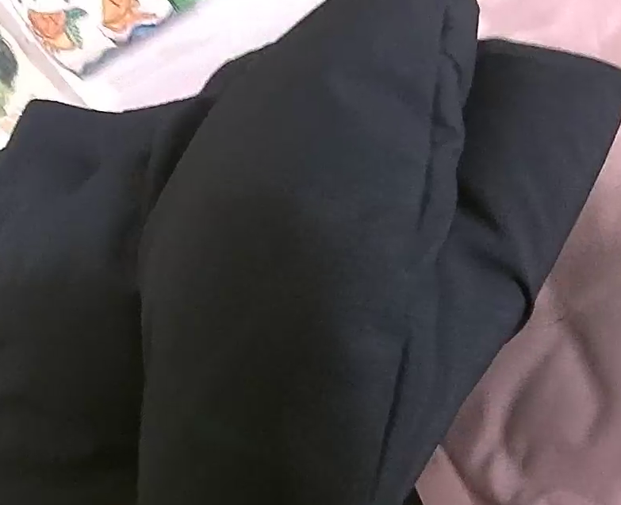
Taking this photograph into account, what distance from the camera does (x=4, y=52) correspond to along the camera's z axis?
0.555 meters

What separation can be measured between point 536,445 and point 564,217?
0.072 metres

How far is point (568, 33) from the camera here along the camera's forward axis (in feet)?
0.711

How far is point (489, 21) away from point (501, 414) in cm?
26.5

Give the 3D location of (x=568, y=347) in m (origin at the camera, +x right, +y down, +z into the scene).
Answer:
(0.085, 0.029, 0.142)

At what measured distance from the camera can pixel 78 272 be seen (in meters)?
0.131

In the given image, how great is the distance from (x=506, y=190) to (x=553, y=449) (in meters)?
0.084

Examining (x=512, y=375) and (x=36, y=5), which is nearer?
(x=512, y=375)

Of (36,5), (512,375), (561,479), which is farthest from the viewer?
(36,5)

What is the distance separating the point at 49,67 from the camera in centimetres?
56.8

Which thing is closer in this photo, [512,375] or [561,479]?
[561,479]

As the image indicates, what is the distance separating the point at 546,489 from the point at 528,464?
0.010 metres

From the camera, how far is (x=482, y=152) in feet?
0.381

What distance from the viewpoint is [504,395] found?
0.148 m

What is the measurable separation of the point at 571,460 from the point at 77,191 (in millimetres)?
186

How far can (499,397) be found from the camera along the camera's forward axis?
149 millimetres

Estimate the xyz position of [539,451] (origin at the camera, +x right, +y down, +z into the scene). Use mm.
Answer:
(75, 61, 133)

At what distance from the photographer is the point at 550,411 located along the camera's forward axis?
0.137 metres

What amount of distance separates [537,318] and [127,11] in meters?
0.535

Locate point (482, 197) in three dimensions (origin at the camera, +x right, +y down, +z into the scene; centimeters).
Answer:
(4.0, -1.3, 10.9)

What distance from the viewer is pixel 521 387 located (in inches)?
5.74

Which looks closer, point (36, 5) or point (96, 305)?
point (96, 305)

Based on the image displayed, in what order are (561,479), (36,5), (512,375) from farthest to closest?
(36,5)
(512,375)
(561,479)
